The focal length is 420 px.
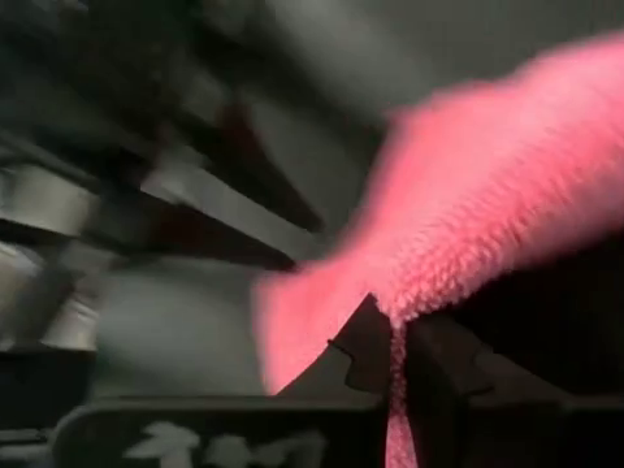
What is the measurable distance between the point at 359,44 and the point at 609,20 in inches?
6.19

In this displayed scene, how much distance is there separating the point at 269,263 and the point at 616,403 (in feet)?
0.61

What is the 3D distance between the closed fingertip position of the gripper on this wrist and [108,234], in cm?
12.1

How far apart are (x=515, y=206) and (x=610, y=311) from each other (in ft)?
0.26

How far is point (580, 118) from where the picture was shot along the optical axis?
0.09 meters

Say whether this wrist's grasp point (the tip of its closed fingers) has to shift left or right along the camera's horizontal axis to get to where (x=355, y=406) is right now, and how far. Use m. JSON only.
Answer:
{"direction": "left", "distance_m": 0.017}

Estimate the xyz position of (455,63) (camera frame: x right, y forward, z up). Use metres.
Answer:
(0.077, 0.221, 0.092)

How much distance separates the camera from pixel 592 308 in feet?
0.47

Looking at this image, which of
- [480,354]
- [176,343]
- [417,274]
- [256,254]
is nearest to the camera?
[480,354]

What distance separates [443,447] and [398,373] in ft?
0.08

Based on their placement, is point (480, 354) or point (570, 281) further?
point (570, 281)

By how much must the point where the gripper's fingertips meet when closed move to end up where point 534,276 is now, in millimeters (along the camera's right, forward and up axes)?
(68, 52, 2)

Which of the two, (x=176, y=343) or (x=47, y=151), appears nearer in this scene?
(x=47, y=151)

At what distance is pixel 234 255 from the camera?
203mm

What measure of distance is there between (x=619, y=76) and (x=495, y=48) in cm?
12.7

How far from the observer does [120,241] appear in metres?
0.17

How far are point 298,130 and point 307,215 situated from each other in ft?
0.33

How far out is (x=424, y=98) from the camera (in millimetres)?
230

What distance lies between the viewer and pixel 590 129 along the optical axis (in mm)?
93

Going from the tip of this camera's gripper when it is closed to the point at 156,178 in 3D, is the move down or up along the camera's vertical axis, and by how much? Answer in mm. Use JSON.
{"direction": "up", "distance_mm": 43}

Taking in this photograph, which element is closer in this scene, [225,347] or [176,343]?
[225,347]

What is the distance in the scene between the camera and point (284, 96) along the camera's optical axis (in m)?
0.34

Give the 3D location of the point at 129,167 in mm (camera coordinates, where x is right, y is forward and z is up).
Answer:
(-74, 178, 27)

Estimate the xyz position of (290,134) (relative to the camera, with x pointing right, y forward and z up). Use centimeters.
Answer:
(-1.5, 31.7, 7.4)

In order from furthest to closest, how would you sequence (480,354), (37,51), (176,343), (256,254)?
(176,343) → (256,254) → (37,51) → (480,354)

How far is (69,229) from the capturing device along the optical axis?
0.17 meters

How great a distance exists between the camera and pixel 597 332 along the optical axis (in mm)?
140
